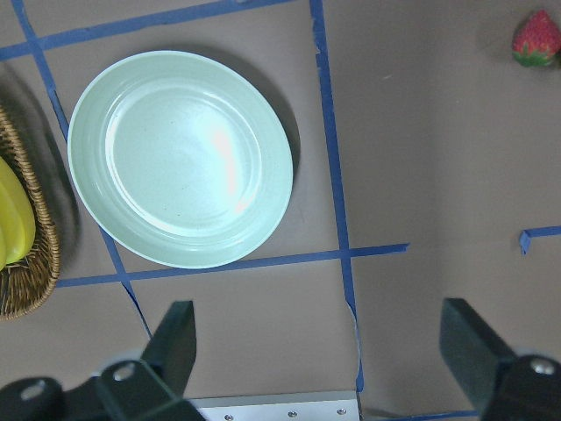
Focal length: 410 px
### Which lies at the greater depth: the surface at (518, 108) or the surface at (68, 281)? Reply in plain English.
The farther one is the surface at (68, 281).

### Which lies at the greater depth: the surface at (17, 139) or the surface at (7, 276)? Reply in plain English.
The farther one is the surface at (7, 276).

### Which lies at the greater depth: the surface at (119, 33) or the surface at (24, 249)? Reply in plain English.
The farther one is the surface at (24, 249).

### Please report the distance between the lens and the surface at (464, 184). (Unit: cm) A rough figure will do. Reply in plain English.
37 centimeters, roughly.

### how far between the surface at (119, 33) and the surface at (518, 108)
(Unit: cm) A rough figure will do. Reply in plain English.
Close to 33 centimeters.

